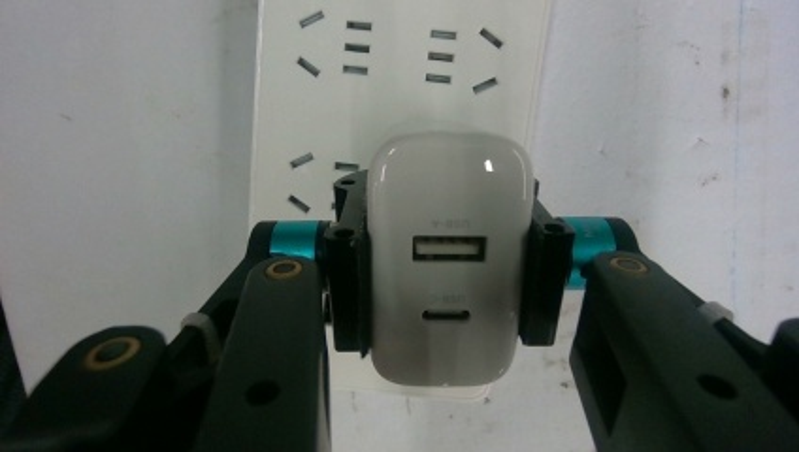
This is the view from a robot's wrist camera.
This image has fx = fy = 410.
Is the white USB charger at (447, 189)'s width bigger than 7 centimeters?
Nope
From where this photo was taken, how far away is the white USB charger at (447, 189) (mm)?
Seen from the camera, the white USB charger at (447, 189) lies at a depth of 87 millimeters.
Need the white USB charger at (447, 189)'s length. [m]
At full length, the white USB charger at (447, 189) measures close to 0.06 meters.
